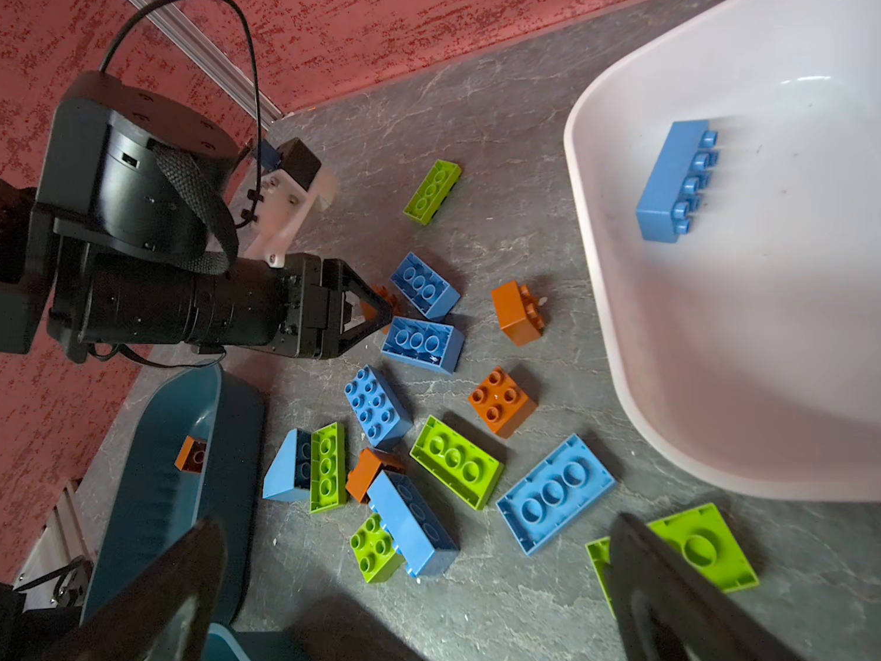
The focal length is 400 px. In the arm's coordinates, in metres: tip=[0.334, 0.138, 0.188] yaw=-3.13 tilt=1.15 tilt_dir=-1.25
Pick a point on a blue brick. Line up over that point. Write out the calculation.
Blue brick: at (567, 483)
Where the gripper would land: (589, 569)
Offset right in the picture: about 0.001 m
Offset up in the picture: about 0.039 m
Picture right, in the arm's axes = (cos(yaw), sin(yaw)) = (cos(-3.13), sin(-3.13)) = (-1.000, -0.012)
Picture up, in the arm's axes = (-sin(yaw), cos(yaw)) = (0.012, -1.000)
Move = offset right * picture right + offset up * picture up = 0.001 * (-1.000, -0.012) + 0.039 * (0.012, -1.000) = (-0.001, -0.039) m
Goal = tip + move = (0.334, 0.138) + (-0.001, -0.039) = (0.333, 0.099) m
Length of the move = sqrt((-0.001)^2 + (-0.039)^2) = 0.039 m
Already lined up (within 0.02 m)? 0.039 >= 0.02, so no
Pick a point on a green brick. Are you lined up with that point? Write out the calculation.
Green brick: at (449, 456)
Where the gripper would land: (589, 569)
Offset right in the picture: about -0.075 m
Offset up in the picture: about 0.066 m
Picture right, in the arm's axes = (cos(yaw), sin(yaw)) = (cos(-3.13), sin(-3.13)) = (-1.000, -0.012)
Picture up, in the arm's axes = (-sin(yaw), cos(yaw)) = (0.012, -1.000)
Move = offset right * picture right + offset up * picture up = -0.075 * (-1.000, -0.012) + 0.066 * (0.012, -1.000) = (0.076, -0.065) m
Goal = tip + move = (0.334, 0.138) + (0.076, -0.065) = (0.410, 0.073) m
Length of the move = sqrt(0.076^2 + (-0.065)^2) = 0.100 m
Lined up (within 0.02 m)? 0.100 >= 0.02, so no
